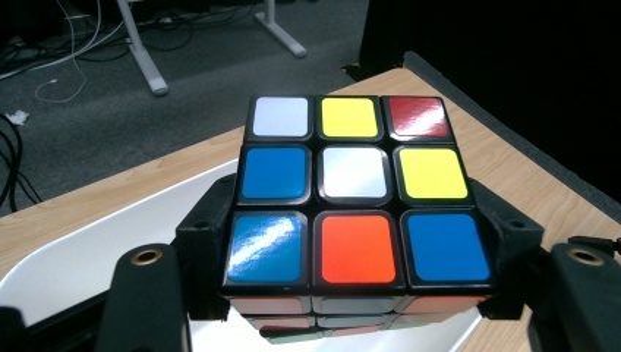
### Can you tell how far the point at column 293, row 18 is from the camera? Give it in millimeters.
about 2022 millimeters

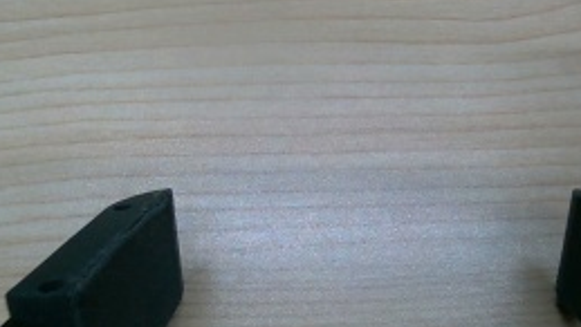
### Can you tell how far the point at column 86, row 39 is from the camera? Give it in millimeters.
about 142 millimeters

